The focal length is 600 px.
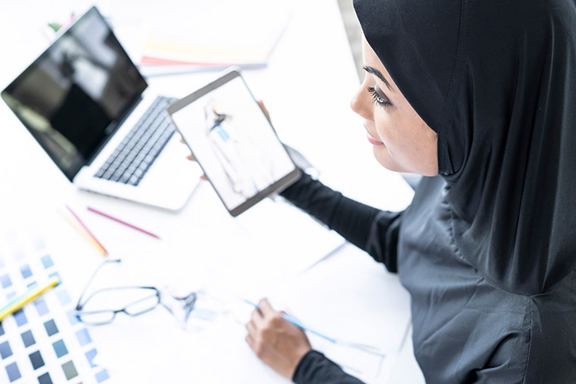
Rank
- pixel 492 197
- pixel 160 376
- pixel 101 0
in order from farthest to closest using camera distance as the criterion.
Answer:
pixel 101 0, pixel 160 376, pixel 492 197

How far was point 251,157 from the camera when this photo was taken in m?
1.04

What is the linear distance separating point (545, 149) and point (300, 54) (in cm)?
82

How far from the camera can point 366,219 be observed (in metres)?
1.02

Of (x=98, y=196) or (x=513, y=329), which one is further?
(x=98, y=196)

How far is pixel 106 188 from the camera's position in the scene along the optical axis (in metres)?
1.12

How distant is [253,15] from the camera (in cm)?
146

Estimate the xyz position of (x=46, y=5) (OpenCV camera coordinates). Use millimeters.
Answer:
(-625, -484, 1550)

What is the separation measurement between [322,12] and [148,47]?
43 cm

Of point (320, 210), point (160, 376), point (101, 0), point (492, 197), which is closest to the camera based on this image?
point (492, 197)

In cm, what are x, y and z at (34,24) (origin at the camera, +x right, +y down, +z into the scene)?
(-64, -42, 150)

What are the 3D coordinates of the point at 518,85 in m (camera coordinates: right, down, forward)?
(0.24, -0.11, 0.61)

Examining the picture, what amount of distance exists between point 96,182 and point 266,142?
1.10 feet

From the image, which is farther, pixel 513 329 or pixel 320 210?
pixel 320 210

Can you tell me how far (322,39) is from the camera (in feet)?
4.58

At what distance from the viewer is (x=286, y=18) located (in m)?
1.43

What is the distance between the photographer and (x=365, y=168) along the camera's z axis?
1136 millimetres

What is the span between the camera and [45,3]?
5.11ft

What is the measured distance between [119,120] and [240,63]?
0.30m

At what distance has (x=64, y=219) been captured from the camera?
1086mm

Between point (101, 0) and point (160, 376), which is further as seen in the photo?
point (101, 0)

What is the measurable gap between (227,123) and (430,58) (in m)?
0.48

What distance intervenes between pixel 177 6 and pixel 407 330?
3.37ft
